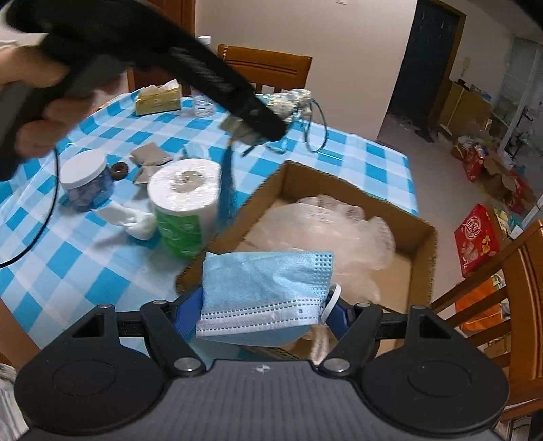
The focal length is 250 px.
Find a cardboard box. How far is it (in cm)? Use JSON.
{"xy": [406, 284], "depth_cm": 31.2}
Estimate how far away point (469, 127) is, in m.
2.344
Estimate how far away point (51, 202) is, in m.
0.367
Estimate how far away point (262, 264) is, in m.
0.127
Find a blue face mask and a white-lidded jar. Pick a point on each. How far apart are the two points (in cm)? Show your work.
Blue face mask: at (261, 299), depth ≈ 12.0 cm
White-lidded jar: at (85, 178), depth ≈ 32.2 cm
Gap in the image plane ≈ 30.5 cm
Depth gap = 32.2 - 12.0 = 20.2 cm
Total distance = √(gap in the image plane² + depth gap²) = √(30.5² + 20.2²) = 36.6 cm
